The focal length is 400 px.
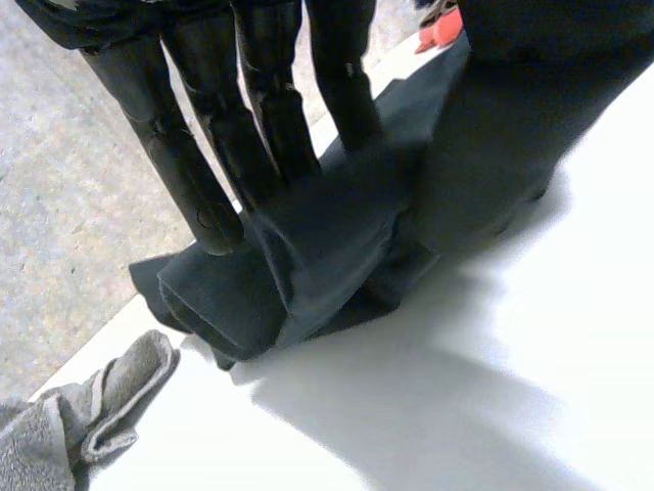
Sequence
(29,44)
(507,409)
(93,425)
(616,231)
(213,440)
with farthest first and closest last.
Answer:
(29,44) > (93,425) > (213,440) > (616,231) > (507,409)

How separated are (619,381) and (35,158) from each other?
74.4cm

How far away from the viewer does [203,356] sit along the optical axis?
1.123ft

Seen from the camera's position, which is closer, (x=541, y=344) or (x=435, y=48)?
(x=541, y=344)

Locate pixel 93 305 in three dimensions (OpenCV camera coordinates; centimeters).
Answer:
(-39.0, 9.4, 66.3)

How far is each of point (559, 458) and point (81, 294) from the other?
2.313 ft

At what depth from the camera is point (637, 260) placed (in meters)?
0.190

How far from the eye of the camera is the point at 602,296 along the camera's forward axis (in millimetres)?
185

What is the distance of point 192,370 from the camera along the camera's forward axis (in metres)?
0.336

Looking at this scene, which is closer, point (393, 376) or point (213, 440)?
point (393, 376)

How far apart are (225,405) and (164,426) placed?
6.2 cm

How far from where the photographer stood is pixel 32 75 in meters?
0.597

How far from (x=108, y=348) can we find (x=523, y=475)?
56.9 centimetres

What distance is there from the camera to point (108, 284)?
2.209ft

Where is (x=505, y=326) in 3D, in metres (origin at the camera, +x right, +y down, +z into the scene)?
(0.088, 0.039, 0.199)

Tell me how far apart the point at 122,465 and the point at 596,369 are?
0.304 m

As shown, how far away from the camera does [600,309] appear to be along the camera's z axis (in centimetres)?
18.1

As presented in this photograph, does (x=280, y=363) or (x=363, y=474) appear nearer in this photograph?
(x=363, y=474)

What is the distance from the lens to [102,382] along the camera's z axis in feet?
1.147

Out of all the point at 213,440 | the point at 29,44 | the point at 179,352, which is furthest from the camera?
the point at 29,44

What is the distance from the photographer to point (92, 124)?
0.642 m

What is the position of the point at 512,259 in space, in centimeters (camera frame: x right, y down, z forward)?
(10.6, 0.6, 23.0)

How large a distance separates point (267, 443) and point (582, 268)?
19.3 cm
